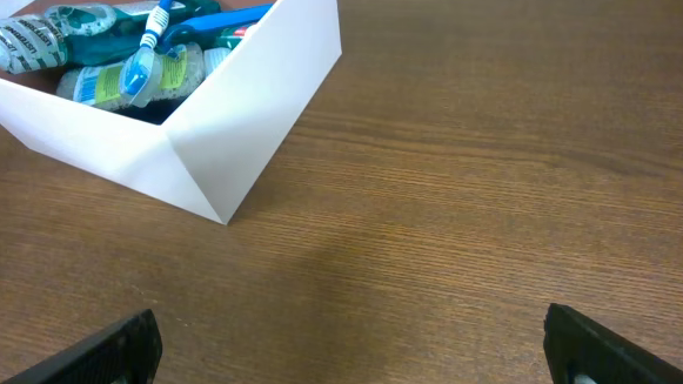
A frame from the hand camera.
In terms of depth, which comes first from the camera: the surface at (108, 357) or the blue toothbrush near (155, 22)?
The surface at (108, 357) is closer to the camera.
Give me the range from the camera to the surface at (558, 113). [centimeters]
28.2 cm from the camera.
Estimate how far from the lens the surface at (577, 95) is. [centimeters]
29.0 cm, roughly.
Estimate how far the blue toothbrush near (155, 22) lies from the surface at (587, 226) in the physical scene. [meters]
Looks like 0.323 m.
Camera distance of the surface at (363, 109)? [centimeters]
Somewhere near 30.1 cm.
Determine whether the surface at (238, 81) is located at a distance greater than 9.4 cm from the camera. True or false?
True
